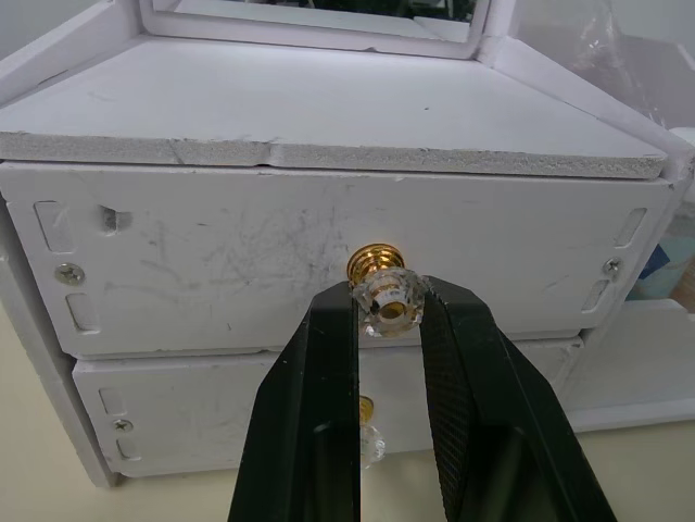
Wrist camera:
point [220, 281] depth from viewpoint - 98 mm
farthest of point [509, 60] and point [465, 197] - point [509, 60]
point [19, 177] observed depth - 80 mm
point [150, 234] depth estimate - 90 mm
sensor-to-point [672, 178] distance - 105 mm
